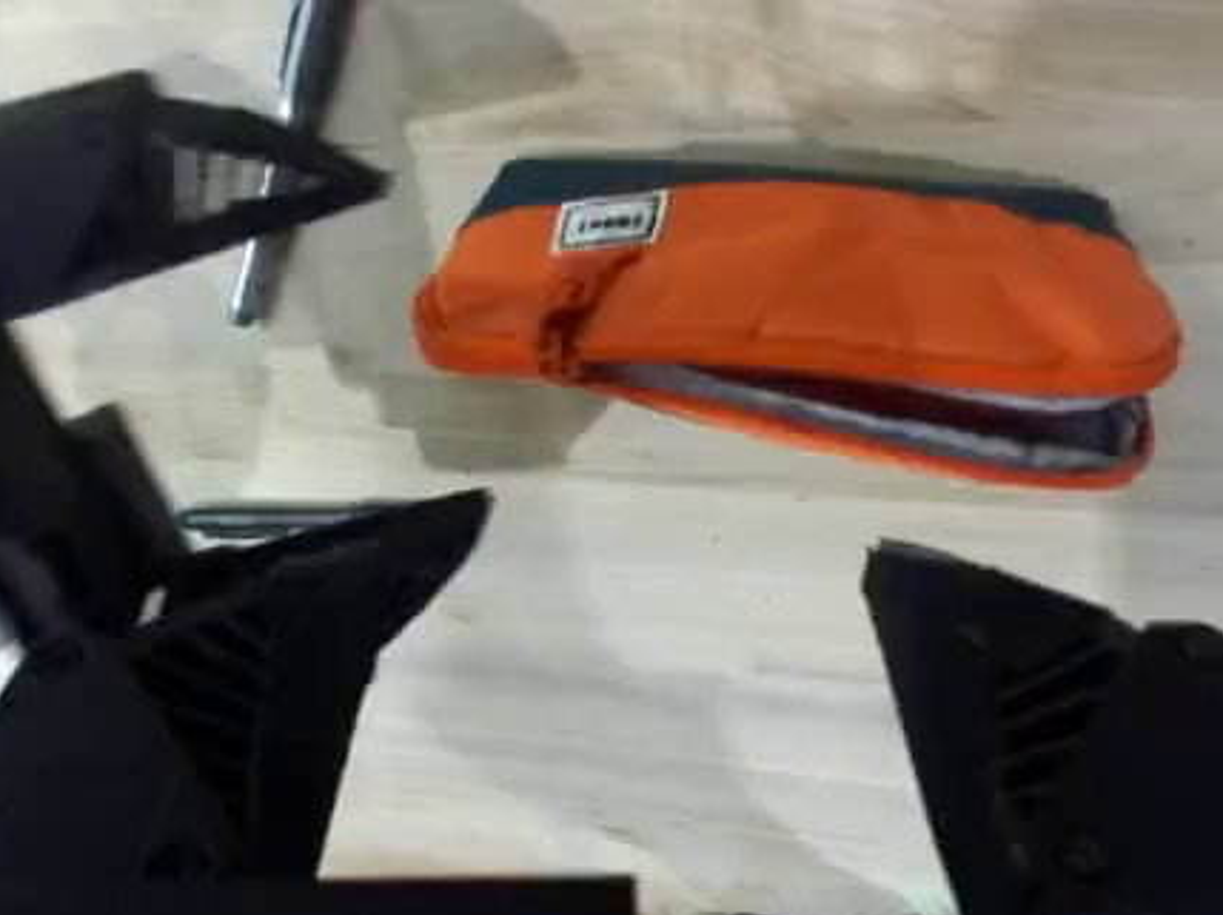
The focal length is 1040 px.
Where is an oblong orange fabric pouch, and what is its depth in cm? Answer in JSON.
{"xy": [922, 323], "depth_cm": 26.4}
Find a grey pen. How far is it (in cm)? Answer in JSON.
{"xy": [255, 280], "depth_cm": 41.5}
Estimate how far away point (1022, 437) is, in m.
0.284
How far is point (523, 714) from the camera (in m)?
0.502
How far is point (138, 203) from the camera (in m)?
0.235
